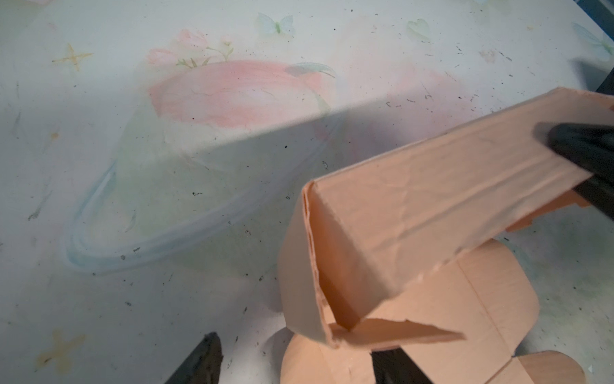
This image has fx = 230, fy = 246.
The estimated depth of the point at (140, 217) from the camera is 6 in.
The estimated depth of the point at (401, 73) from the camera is 11 in.
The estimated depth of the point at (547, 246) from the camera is 9 in.
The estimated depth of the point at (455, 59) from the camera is 13 in.
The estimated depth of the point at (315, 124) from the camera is 9 in.
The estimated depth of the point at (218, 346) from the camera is 3 in.
